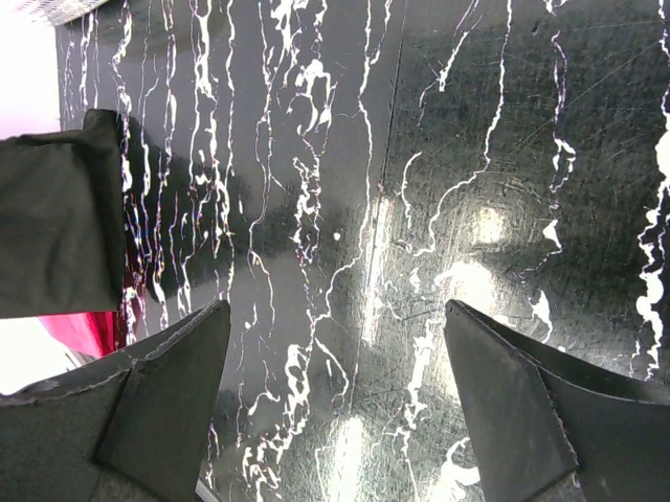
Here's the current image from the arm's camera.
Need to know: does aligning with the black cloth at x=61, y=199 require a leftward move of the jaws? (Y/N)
Y.
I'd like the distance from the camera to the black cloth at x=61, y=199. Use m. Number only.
0.425
